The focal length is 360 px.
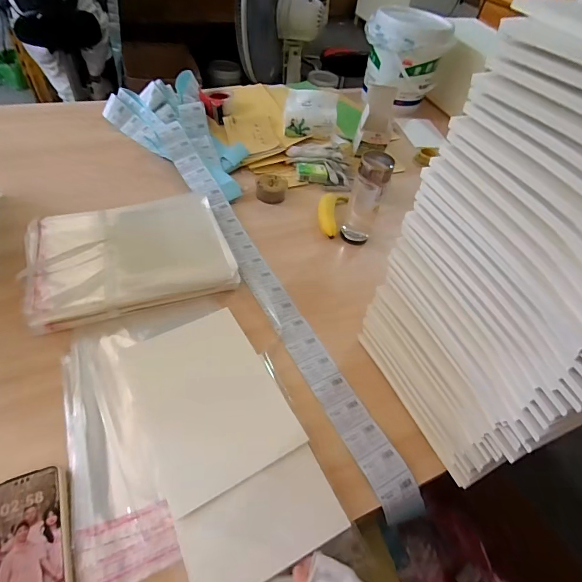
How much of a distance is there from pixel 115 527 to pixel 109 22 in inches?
101.47

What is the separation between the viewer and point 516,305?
0.339 m

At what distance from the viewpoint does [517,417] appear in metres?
0.355

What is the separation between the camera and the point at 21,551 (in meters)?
0.388

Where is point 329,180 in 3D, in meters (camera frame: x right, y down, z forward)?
(0.097, -0.279, 0.920)

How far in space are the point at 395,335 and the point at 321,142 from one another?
683 mm

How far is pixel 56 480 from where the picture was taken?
1.427 ft

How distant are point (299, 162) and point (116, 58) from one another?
1.932 metres

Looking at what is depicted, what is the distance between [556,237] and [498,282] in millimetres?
70

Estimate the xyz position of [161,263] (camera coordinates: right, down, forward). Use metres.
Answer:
(-0.229, -0.049, 0.644)

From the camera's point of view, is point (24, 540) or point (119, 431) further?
point (119, 431)

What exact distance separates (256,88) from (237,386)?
3.261ft

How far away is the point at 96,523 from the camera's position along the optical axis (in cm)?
41.7

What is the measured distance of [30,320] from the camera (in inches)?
21.16

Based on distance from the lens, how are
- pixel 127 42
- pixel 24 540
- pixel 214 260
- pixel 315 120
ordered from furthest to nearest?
1. pixel 127 42
2. pixel 315 120
3. pixel 214 260
4. pixel 24 540

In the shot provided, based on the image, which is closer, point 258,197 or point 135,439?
point 135,439

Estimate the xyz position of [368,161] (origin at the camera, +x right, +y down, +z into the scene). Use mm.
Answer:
(147, -246, 688)

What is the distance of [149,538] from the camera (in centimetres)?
41.7

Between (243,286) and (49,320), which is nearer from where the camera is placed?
(49,320)

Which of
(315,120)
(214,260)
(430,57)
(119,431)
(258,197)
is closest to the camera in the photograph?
(119,431)

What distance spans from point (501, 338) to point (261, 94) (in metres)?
1.064

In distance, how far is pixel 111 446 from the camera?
1.528 ft

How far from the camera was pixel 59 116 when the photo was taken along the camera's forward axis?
91.6 centimetres
